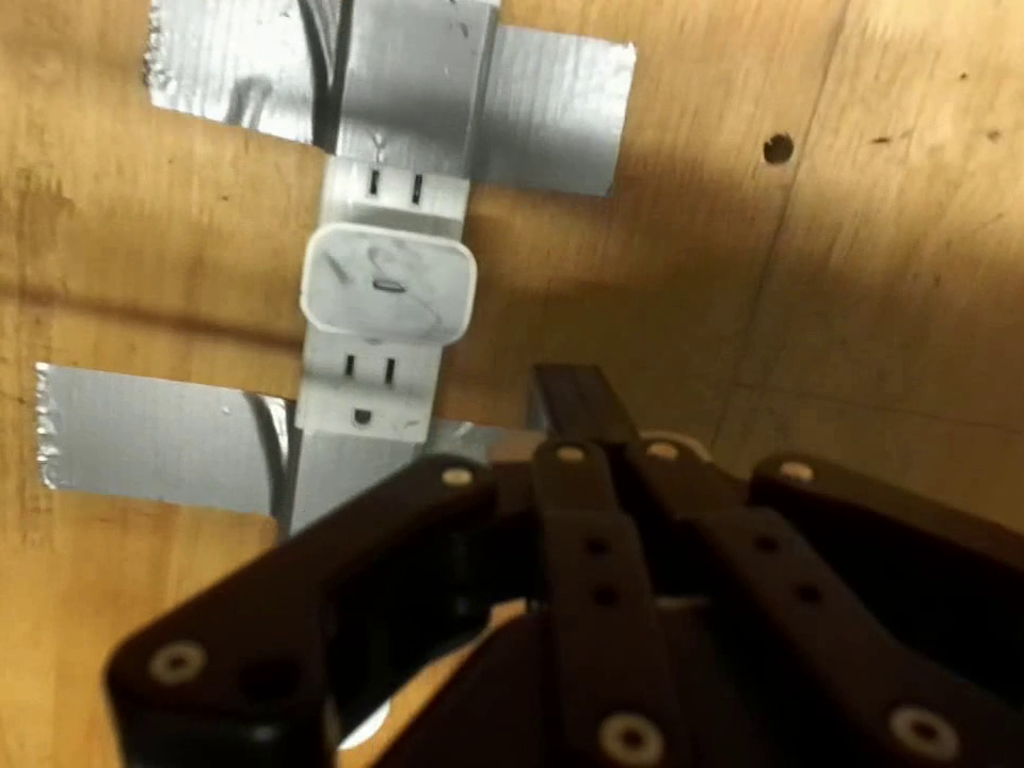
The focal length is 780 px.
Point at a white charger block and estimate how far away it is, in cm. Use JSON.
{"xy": [386, 286], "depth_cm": 19.5}
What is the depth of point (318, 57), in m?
0.245
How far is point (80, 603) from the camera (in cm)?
29.8
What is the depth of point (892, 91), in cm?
25.5
